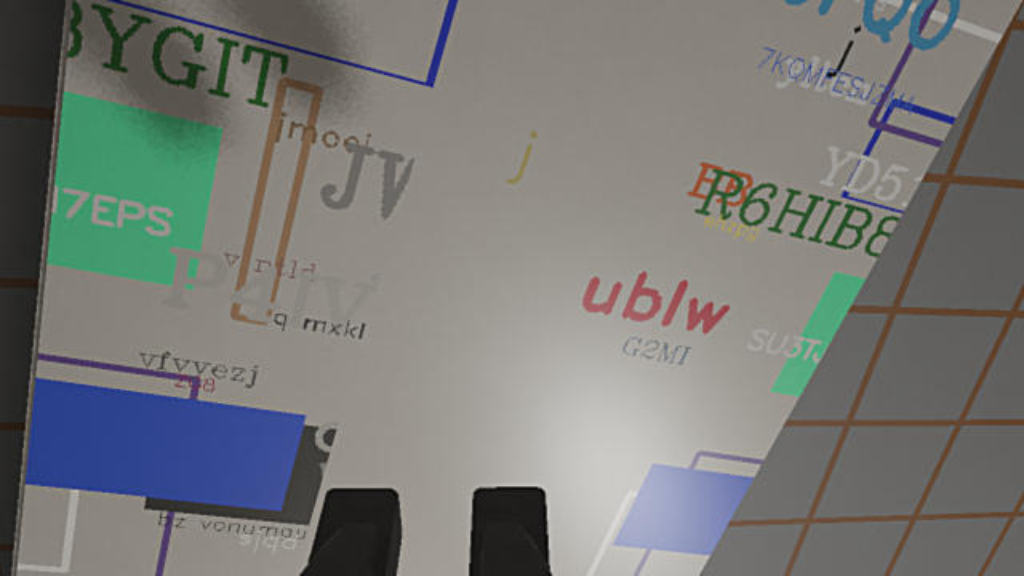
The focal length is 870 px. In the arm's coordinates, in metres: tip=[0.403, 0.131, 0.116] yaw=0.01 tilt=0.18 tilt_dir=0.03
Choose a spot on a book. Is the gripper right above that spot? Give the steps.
Book: pixel (455, 264)
Spot straight below the gripper: (409, 341)
Error right in the picture ≈ 0.008 m
Error up in the picture ≈ 0.015 m
Picture right, in the arm's axes = (cos(yaw), sin(yaw)) = (cos(0.01), sin(0.01)) = (1.000, 0.010)
Picture up, in the arm's axes = (-sin(yaw), cos(yaw)) = (-0.010, 1.000)
Move = error right × picture right + error up × picture up = 0.008 × (1.000, 0.010) + 0.015 × (-0.010, 1.000) = (0.008, 0.015) m
New position = tip + move = (0.403, 0.131) + (0.008, 0.015) = (0.411, 0.146) m
Distance to move = √(0.008² + 0.015²) = 0.017 m
Lined up (within 0.02 m)? 0.017 < 0.02, so yes
